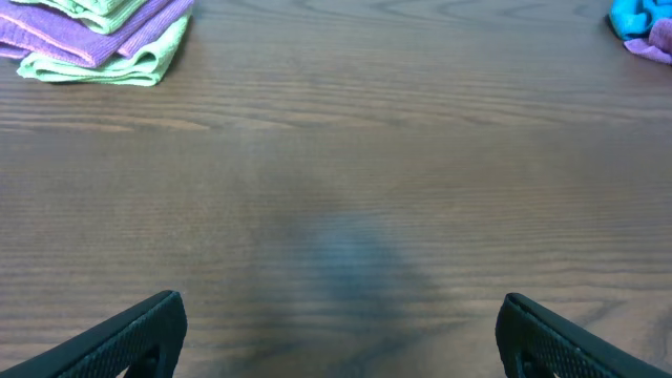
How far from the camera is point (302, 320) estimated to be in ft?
0.669

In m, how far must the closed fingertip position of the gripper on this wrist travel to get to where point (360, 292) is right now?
0.128

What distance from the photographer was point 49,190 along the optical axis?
24.0 cm

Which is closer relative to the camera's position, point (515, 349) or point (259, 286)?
point (515, 349)

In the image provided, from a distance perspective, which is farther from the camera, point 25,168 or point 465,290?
point 25,168

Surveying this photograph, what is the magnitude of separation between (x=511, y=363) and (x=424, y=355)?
12.3 cm

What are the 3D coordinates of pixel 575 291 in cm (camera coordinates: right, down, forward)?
(16.5, 7.1, 23.4)

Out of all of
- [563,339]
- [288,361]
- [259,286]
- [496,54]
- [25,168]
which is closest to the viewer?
[563,339]

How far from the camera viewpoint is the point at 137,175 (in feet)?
0.839

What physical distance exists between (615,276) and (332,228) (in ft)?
0.685

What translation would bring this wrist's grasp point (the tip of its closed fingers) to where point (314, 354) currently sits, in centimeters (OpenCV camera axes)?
(-1.3, 6.0, 9.8)

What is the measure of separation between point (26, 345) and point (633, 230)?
0.420 metres

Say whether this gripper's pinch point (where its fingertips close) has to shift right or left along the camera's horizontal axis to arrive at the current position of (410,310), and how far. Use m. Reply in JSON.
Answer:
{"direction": "right", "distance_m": 0.046}

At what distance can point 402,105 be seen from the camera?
0.342 metres

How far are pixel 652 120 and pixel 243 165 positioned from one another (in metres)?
0.439

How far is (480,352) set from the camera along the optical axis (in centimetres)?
20.3

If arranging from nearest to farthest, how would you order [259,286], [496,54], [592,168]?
[259,286], [592,168], [496,54]

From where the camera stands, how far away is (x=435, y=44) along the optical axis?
1.392 ft

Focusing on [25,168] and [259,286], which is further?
[25,168]

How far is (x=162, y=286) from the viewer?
20.8 cm

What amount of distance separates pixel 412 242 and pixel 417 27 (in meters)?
0.325

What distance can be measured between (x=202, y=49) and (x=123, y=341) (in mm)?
361

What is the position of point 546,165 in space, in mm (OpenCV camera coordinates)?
(191, -22, 311)

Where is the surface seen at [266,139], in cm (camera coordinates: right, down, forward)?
(-6.2, -4.4, 29.3)

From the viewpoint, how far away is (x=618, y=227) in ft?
0.898

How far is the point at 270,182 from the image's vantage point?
0.266 meters

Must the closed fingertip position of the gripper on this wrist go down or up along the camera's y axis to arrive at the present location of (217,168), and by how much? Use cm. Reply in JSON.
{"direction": "up", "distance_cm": 5.0}
